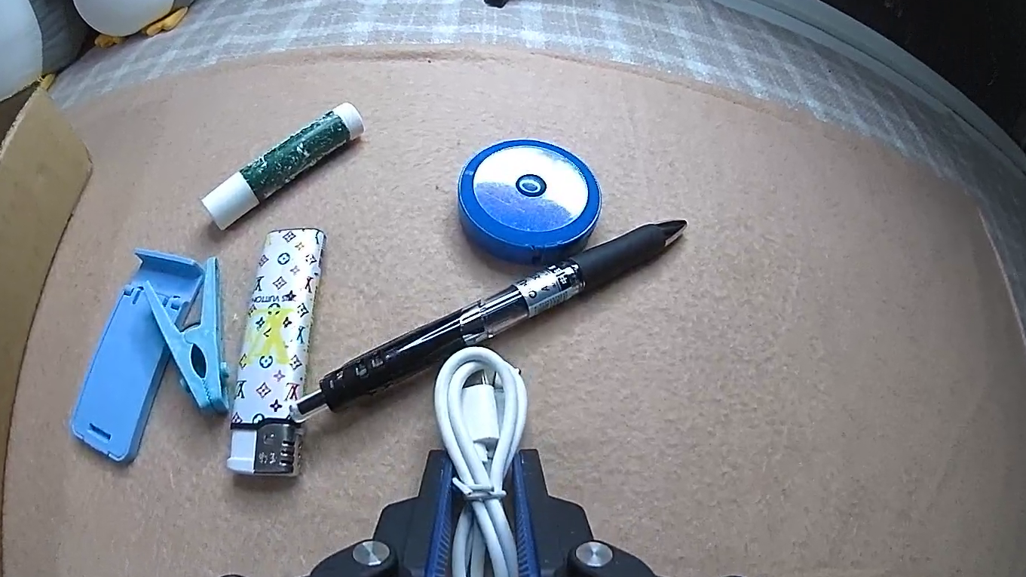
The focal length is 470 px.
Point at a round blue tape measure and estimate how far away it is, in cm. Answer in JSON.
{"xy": [527, 196], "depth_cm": 15.1}
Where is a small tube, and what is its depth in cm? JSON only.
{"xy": [330, 132], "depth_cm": 16.2}
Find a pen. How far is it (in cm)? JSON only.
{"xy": [594, 268], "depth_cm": 14.5}
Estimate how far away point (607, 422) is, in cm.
13.7
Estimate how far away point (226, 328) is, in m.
0.144
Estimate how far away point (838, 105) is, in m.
0.220
